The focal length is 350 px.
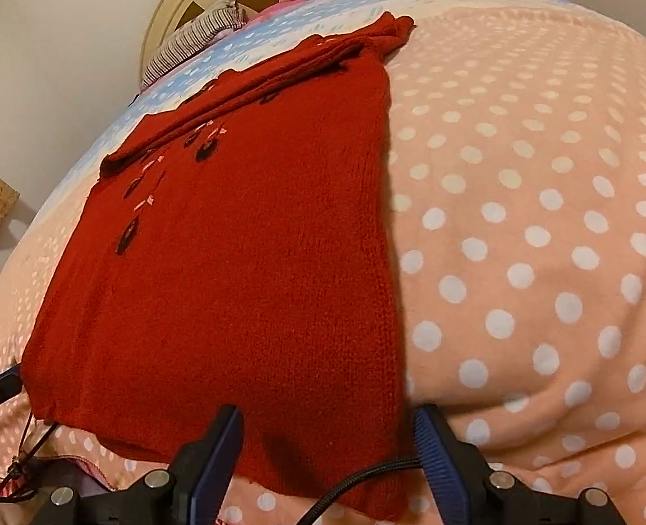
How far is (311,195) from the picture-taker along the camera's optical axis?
0.512ft

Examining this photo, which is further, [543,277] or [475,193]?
[475,193]

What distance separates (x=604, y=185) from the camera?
0.328 feet

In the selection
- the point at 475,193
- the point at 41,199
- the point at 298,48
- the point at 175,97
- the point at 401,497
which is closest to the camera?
the point at 401,497

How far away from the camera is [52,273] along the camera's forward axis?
31.5 cm

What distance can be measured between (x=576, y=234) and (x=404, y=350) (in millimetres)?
74

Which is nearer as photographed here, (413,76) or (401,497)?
(401,497)

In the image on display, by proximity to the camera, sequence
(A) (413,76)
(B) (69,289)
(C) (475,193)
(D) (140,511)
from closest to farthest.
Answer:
(D) (140,511) < (C) (475,193) < (A) (413,76) < (B) (69,289)

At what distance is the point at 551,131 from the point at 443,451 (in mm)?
143

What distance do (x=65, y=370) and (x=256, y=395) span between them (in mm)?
170

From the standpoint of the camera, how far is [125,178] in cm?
33.0

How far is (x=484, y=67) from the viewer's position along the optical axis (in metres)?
0.182

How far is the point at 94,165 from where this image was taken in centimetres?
62.1

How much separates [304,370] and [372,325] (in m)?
0.027

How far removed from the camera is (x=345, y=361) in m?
0.106

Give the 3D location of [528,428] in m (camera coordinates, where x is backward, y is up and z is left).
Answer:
(-0.087, -0.050, -0.067)

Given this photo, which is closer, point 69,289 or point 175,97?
point 69,289

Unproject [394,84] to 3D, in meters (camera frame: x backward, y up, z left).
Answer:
(-0.200, 0.117, -0.045)

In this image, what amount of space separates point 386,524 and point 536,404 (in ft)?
0.202

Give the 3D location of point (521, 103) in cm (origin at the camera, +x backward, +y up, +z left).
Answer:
(-14.5, 8.7, -10.1)

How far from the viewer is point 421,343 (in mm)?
106

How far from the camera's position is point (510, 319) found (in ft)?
0.318

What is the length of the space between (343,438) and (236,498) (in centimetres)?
5.5
